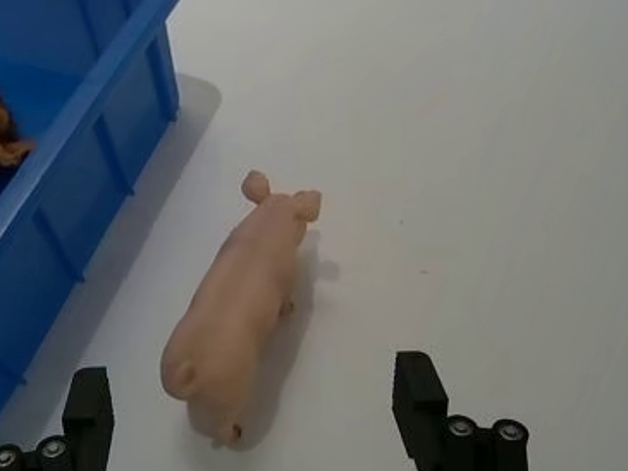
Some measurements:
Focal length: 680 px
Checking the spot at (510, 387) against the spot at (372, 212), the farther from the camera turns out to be the spot at (372, 212).
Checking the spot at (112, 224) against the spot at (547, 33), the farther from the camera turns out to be the spot at (547, 33).
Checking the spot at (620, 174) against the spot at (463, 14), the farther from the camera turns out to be the spot at (463, 14).
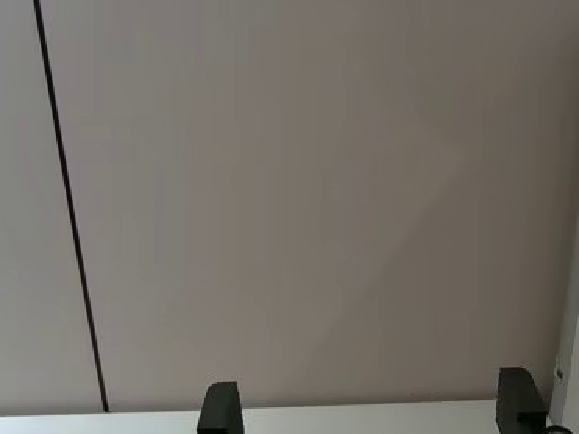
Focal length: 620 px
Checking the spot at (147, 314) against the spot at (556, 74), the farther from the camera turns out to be the spot at (147, 314).
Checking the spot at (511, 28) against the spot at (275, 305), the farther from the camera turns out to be the spot at (275, 305).
